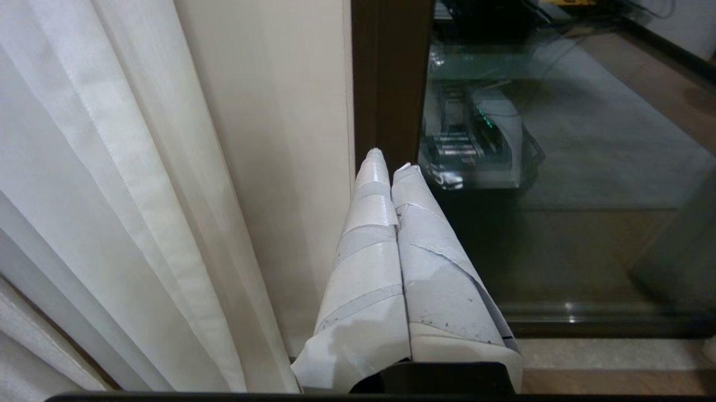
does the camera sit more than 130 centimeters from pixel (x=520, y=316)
No.
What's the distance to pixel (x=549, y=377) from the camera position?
93.9 centimeters.
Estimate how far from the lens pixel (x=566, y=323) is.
100.3 centimeters.
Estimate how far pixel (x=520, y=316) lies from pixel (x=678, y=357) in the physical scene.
42.9 centimeters.
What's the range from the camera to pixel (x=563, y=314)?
100.8 centimeters.
